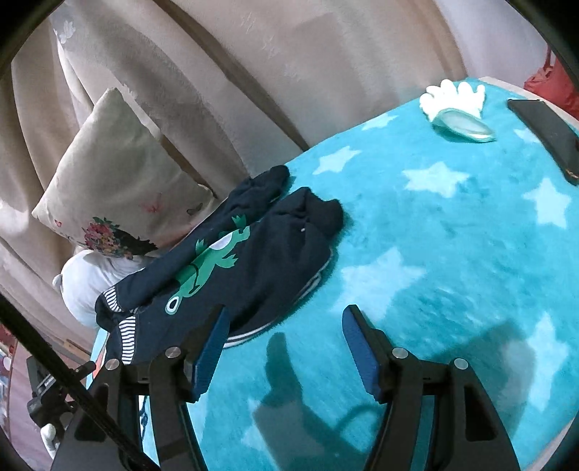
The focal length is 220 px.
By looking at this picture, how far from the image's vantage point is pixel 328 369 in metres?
0.112

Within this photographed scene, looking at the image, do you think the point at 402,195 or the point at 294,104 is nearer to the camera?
the point at 402,195

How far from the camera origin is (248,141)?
296mm

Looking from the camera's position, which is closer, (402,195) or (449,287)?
(449,287)

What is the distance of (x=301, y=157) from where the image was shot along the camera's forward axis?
0.300 meters

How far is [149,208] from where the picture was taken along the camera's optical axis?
29.2 cm

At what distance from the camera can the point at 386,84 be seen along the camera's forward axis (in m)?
0.242

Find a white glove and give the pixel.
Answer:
(455,98)

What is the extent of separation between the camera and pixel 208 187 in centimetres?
34.4

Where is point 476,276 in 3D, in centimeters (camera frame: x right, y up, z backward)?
(10.6, -1.6, -8.9)

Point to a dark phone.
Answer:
[546,133]

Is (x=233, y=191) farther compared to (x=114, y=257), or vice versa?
(x=114, y=257)

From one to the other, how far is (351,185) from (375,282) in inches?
4.23

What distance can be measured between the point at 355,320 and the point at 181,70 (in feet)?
1.078

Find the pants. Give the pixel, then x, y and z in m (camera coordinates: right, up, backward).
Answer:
(253, 261), at (-0.028, -0.012, -0.181)

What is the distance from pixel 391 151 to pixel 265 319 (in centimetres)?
19.9

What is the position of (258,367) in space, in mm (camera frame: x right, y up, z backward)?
(-20, -84, -138)

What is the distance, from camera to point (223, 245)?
0.246 metres

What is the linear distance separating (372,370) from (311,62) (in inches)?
13.06

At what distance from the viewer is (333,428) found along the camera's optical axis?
86 millimetres
